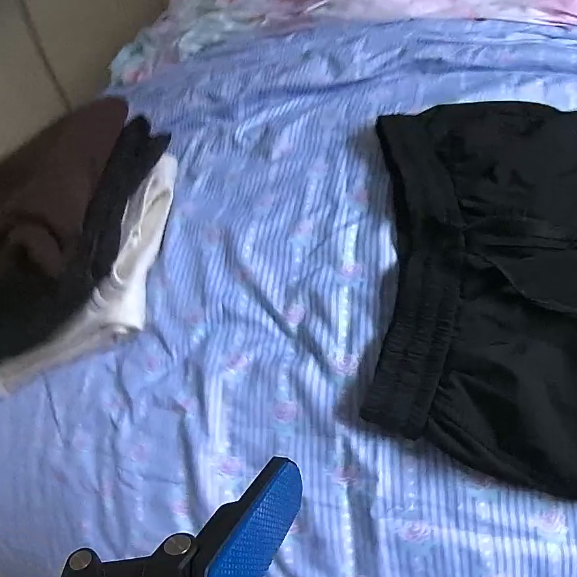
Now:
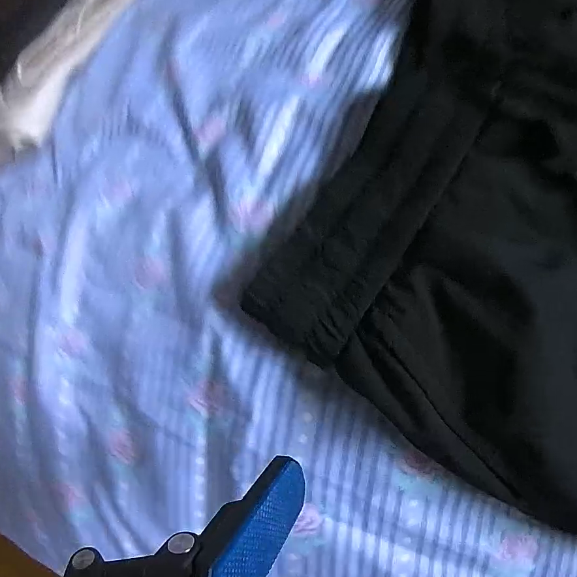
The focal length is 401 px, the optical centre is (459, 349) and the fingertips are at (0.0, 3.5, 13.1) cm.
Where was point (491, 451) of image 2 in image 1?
[519, 461]
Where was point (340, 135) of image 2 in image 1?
[381, 306]
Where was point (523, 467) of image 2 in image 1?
[540, 465]
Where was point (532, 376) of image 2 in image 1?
[528, 412]
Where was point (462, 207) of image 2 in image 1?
[465, 334]
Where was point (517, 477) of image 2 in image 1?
[539, 473]
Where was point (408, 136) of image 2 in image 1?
[423, 301]
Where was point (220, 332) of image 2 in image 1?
[348, 435]
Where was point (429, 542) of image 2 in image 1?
[497, 527]
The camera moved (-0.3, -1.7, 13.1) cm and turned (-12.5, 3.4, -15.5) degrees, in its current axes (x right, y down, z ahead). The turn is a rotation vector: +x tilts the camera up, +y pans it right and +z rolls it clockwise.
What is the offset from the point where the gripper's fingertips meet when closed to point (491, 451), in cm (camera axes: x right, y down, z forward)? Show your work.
Match in image 1: (519, 461)
Lens distortion: small
Corrected for the turn = (519, 461) rotated by (12.5, -3.4, 15.5) degrees = (474, 380)
Disparity in y = 380 - 451 = -71 px
Pixels from centre = 380 - 349 = 31 px
Depth = (focal length * move down - pixels from centre * move ahead) / disparity = (401 * (-1.7) - 31 * 13.1) / (-71) = (-681.7 - 406.1) / (-71) = -1087.8 / (-71) = 15.3 cm
Right of the camera = (x - centre x) * depth / focal length = (491 - 459) * 15.3 / 401 = 1.2 cm
Down from the camera = (y - centre y) * depth / focal length = (451 - 349) * 15.3 / 401 = 3.9 cm
Offset = (right, down, depth) - fingertips = (1.2, 3.9, 15.3) - (0.0, 3.5, 13.1) = (1.2, 0.4, 2.2) cm
Would the fingertips close on that exact spot? no
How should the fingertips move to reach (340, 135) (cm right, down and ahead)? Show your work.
Match in image 1: (381, 306)
Lens distortion: too large to triangulate
Depth ~ 16.8 cm
Right of the camera ~ -5.8 cm
Down from the camera ~ -10.4 cm
Offset = (right, down, depth) - fingertips = (-5.8, -10.4, 16.8) - (0.0, 3.5, 13.1) = (-5.8, -13.9, 3.7) cm
Would the fingertips close on that exact spot? no
